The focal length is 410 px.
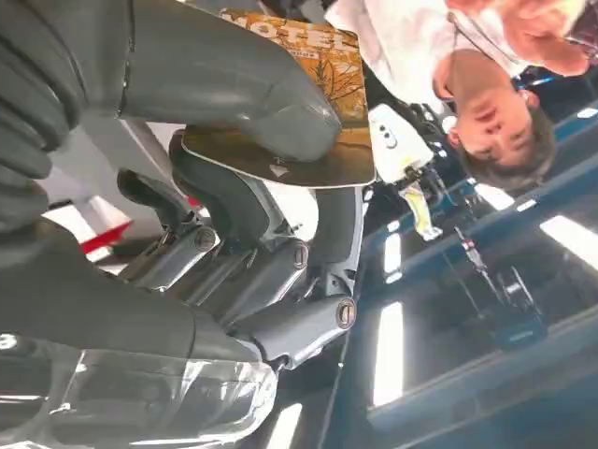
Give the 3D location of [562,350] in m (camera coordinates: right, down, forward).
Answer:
(1.541, 0.735, 2.246)

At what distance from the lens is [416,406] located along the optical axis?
2.674m

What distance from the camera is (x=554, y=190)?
3.473 meters

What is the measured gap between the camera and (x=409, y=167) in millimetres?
2085

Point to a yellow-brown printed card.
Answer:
[344, 68]

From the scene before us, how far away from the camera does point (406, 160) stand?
81.27 inches

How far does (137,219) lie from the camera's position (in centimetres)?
143.4

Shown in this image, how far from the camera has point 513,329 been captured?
85.20 inches

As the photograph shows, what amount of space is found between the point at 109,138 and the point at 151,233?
35.2 centimetres

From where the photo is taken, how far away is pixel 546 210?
3541 millimetres

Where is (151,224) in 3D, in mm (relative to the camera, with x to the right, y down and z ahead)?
(-511, -1, 1445)

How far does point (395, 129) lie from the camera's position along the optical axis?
6.640ft
